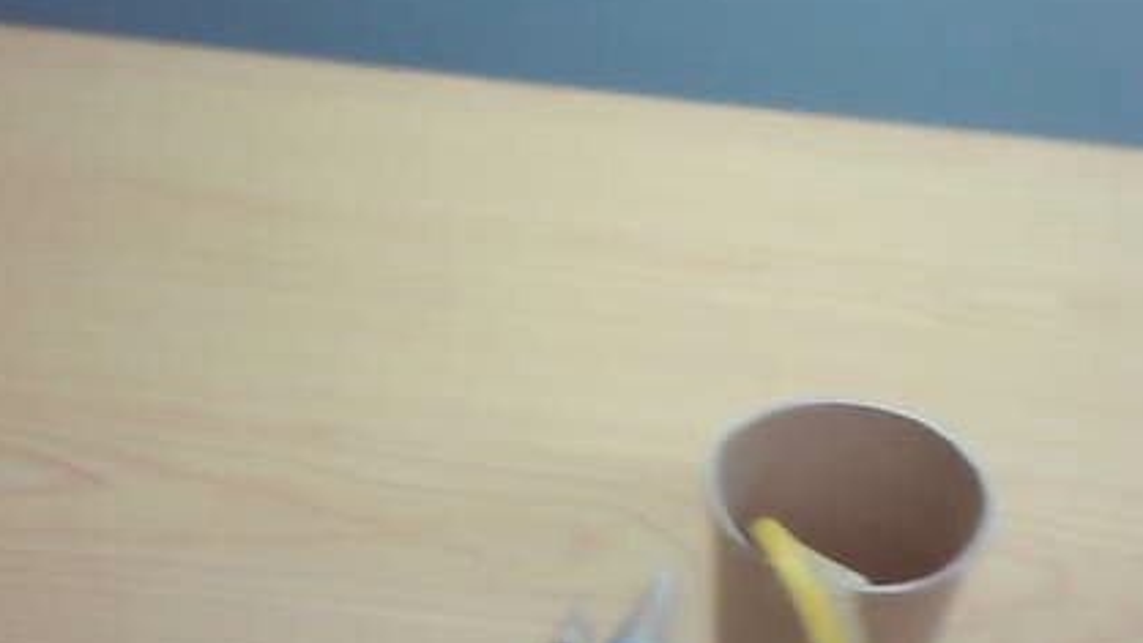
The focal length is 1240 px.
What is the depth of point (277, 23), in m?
0.801
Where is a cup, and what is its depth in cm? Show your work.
Position in the image: (868, 485)
Edge pixels: (717, 604), (950, 598)
Size in pixels = sqrt((950 - 717)**2 + (604 - 598)**2) = 233 px
Actual size ~ 6.2 cm
Distance = focal length * actual size / size in pixels = 1240 * 6.2 / 233 = 33.0 cm
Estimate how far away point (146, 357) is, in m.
0.498
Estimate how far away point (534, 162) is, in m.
0.676
